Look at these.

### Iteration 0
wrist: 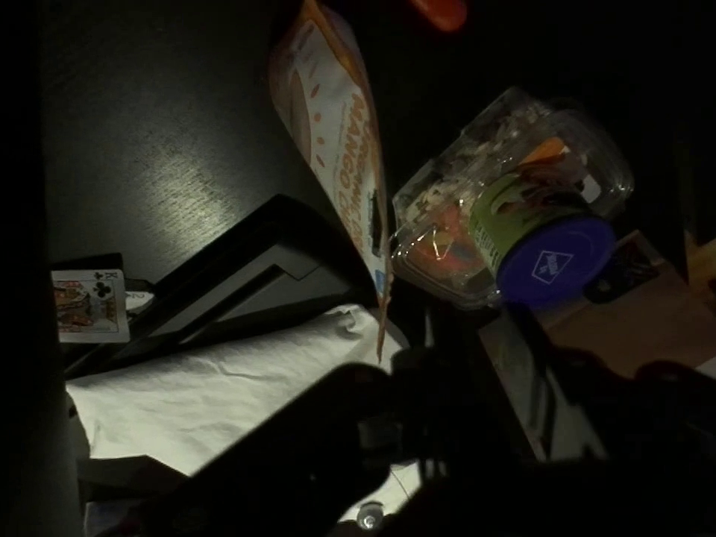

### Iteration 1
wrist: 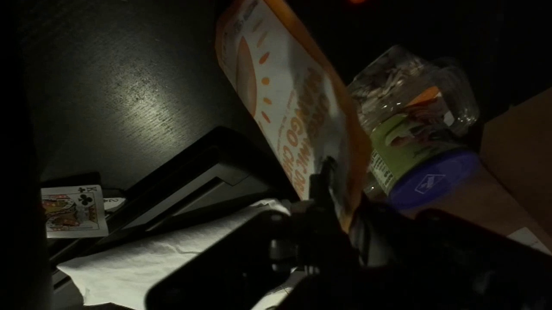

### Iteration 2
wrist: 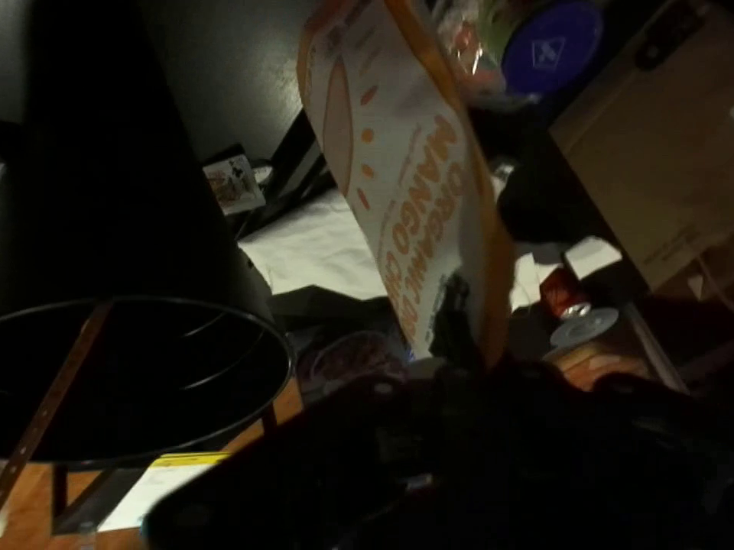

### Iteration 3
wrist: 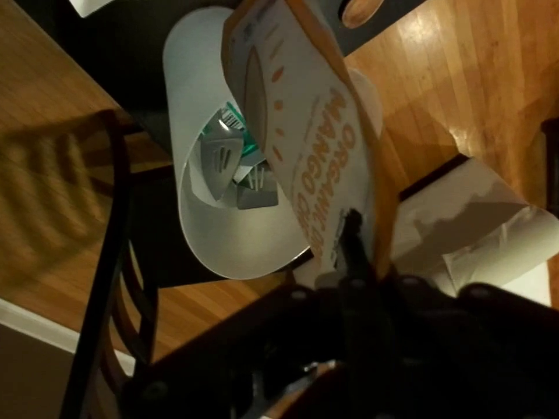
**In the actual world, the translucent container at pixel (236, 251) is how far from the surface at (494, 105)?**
78.9 inches.

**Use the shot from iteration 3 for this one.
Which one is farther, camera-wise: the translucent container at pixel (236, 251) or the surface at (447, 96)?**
The surface at (447, 96).

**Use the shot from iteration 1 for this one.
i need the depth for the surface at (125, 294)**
16.4 inches.

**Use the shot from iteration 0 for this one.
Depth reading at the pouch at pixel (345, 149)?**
10.7 inches.

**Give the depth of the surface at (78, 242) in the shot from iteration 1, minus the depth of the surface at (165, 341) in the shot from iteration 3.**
-73.7 inches.

